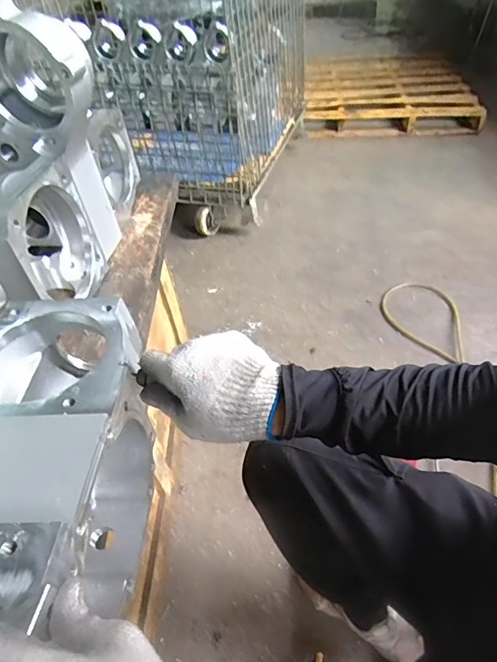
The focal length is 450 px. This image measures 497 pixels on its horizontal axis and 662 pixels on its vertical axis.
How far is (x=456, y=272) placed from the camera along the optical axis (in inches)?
60.95

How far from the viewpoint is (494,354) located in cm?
120.4

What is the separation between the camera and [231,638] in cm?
77.5

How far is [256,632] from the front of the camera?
775 millimetres

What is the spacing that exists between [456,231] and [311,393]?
5.268 ft

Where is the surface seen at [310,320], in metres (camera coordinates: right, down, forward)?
(0.197, -0.022, 1.398)

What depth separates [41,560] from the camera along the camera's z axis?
0.28 m

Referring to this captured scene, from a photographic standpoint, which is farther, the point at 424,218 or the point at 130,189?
the point at 424,218

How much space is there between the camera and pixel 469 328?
132.1 cm

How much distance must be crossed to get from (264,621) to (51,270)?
73.8cm

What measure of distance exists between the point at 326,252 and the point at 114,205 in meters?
0.99

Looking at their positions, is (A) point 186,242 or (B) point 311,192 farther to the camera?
(B) point 311,192

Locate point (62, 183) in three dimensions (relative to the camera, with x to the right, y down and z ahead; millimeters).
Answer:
(-260, -199, 720)

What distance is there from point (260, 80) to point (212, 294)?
96.7cm

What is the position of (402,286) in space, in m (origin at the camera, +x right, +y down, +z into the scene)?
(0.512, -0.134, 1.478)

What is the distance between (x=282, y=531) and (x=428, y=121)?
7.717 feet

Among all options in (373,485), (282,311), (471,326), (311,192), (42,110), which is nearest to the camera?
(373,485)

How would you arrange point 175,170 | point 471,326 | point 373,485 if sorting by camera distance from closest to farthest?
point 373,485 < point 471,326 < point 175,170

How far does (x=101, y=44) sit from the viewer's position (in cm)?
243.6

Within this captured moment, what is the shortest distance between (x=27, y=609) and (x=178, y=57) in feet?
8.11

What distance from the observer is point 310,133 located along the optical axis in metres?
2.48

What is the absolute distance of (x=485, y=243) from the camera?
5.288ft

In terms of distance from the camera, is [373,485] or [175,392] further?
[373,485]
